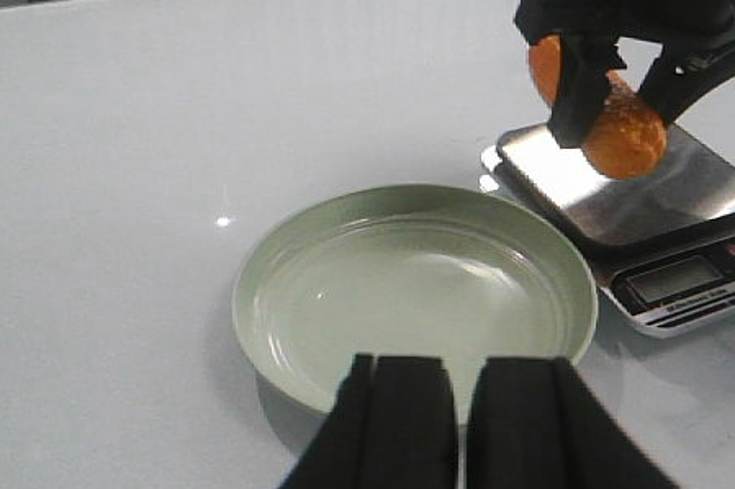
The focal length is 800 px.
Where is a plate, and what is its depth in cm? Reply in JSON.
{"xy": [428, 270], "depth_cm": 48.2}
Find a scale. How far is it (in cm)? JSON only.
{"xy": [671, 241], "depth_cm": 48.1}
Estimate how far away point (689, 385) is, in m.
0.429
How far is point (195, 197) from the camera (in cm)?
54.6
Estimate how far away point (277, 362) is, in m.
0.410
